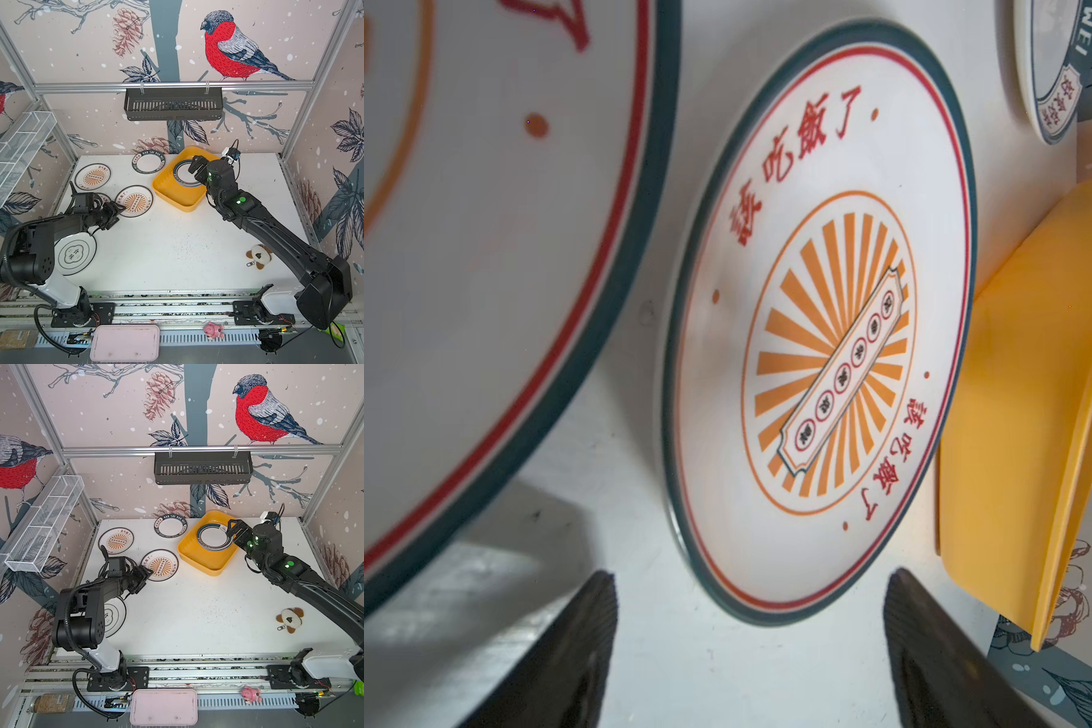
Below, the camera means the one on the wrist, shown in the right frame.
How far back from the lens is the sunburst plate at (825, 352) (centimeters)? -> 14.2 cm
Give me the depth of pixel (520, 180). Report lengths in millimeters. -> 69 mm
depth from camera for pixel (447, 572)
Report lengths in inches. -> 3.2 in
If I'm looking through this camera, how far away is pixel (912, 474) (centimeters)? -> 19.8 cm
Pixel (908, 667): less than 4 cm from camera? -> nope
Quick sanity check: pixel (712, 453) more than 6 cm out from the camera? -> yep
